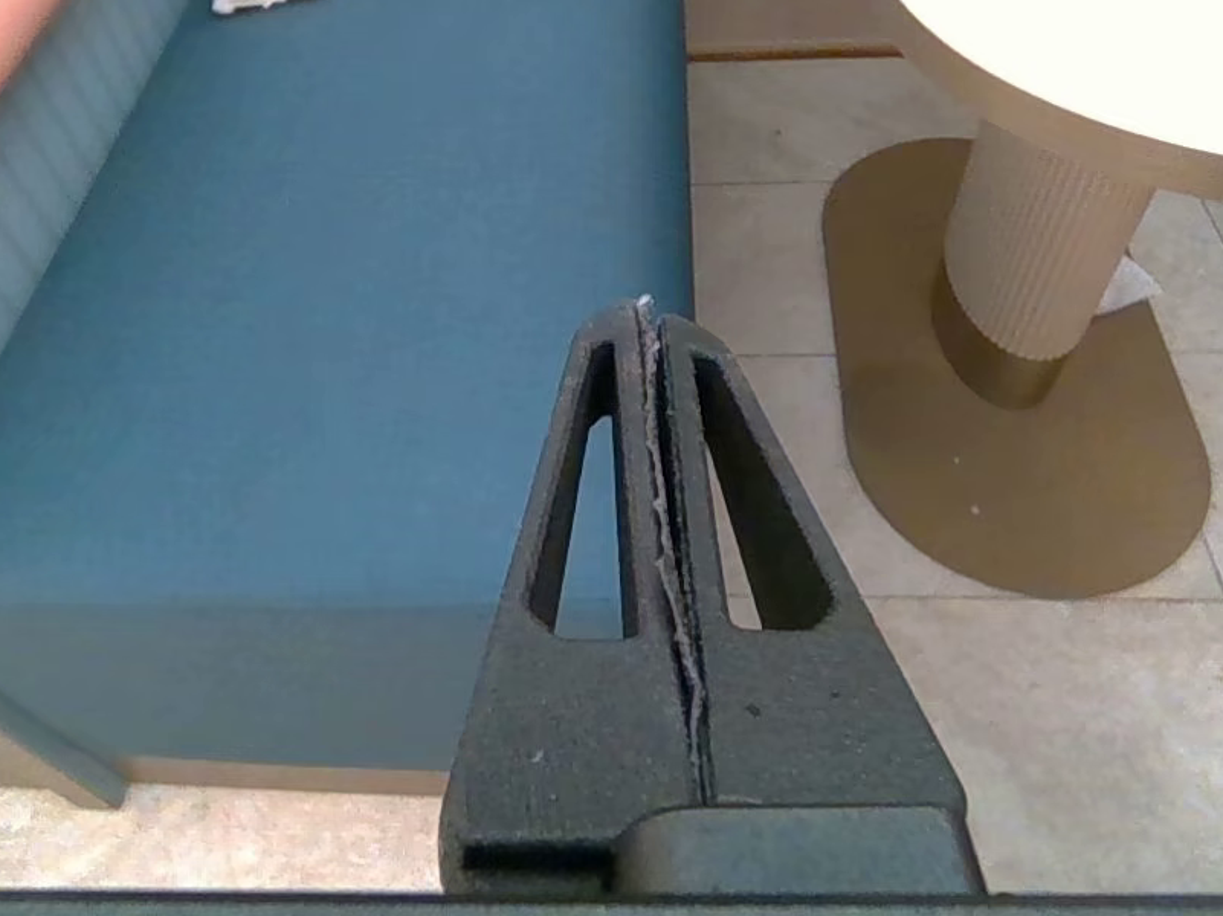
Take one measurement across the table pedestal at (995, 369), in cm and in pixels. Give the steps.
Real size ≈ 38.5 cm
Opposite edges: (843, 402), (1159, 335)
Apparent size = √((1159 − 843)² + (402 − 335)²) = 323 px
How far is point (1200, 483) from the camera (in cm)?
102.0
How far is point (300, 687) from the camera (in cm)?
66.4
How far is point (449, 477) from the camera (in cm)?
59.1
